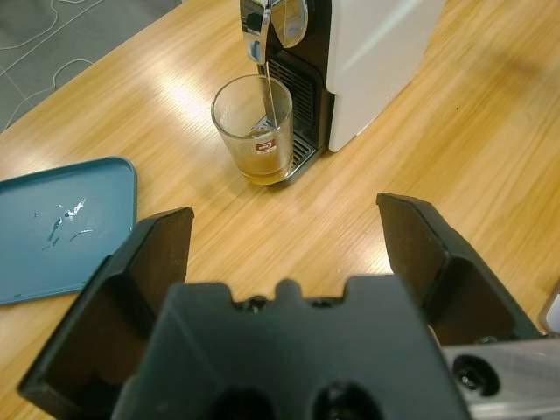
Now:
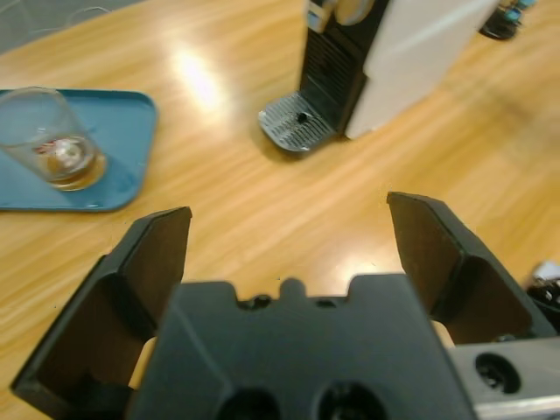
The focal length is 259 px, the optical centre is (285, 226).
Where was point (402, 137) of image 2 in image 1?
[392, 134]
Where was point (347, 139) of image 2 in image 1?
[332, 153]
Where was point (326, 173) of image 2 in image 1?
[317, 195]
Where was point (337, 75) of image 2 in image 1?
[300, 96]
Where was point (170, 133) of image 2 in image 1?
[152, 190]
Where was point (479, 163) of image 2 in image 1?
[487, 141]
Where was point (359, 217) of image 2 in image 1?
[360, 236]
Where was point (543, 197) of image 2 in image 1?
out of view
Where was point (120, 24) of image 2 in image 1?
[86, 89]
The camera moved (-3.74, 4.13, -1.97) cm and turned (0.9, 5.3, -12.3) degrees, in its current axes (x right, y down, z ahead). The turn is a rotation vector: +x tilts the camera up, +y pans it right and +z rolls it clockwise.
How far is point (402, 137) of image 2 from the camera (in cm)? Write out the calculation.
Same point in image 1: (392, 134)
Lens distortion: small
With the camera's turn undone = (392, 134) rotated by (-0.9, -5.3, 12.3) degrees = (380, 163)
Shift in y = 163 − 137 = 26 px
Pixels from centre = 163 − 226 = -63 px
Depth = (focal length × move down − pixels from centre × move ahead) / shift = (259 × 4.13 − (-63) × (-1.97)) / 26 = (1069.67 − 124.11) / 26 = 945.56 / 26 = 36.4 cm
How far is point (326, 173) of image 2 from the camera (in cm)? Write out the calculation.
Same point in image 1: (317, 195)
Lens distortion: small
With the camera's turn undone = (317, 195) rotated by (-0.9, -5.3, 12.3) degrees = (298, 204)
Shift in y = 204 − 173 = 31 px
Pixels from centre = 204 − 226 = -22 px
Depth = (focal length × move down − pixels from centre × move ahead) / shift = (259 × 4.13 − (-22) × (-1.97)) / 31 = (1069.67 − 43.34) / 31 = 1026.33 / 31 = 33.1 cm
